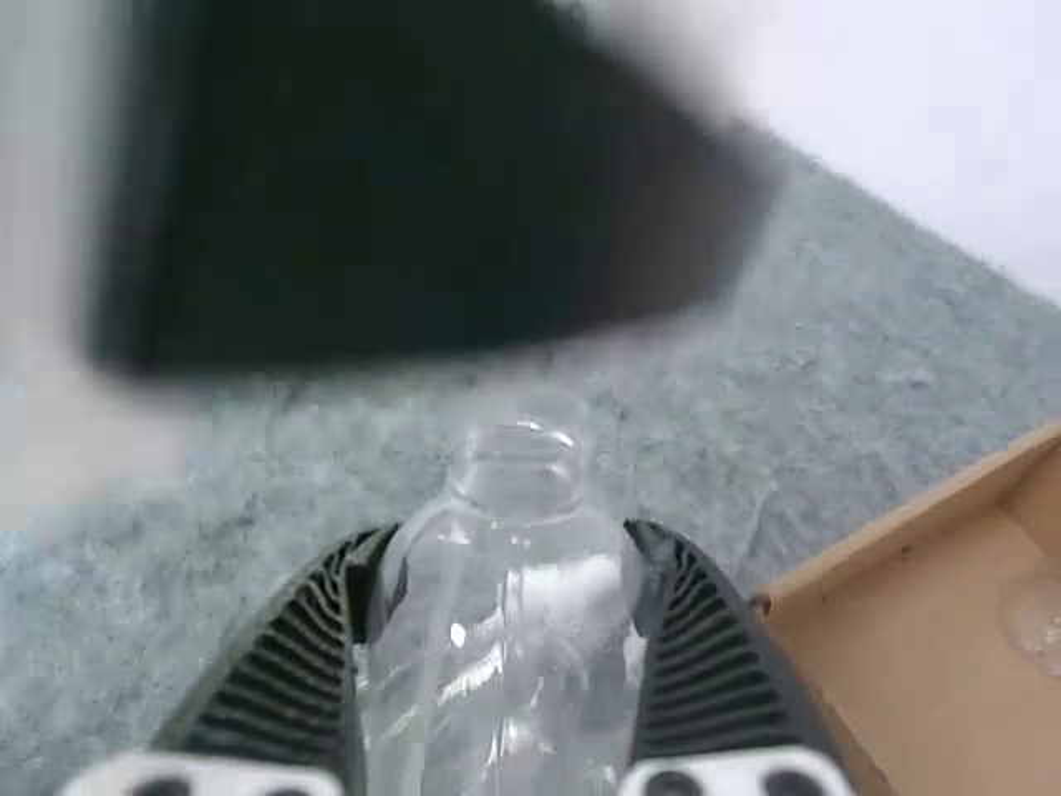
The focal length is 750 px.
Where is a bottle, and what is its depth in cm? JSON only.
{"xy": [506, 645], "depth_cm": 12.0}
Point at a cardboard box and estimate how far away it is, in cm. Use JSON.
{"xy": [886, 622], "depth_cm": 26.5}
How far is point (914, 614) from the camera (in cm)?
26.9
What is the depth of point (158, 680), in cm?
21.8
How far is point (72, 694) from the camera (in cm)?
21.2
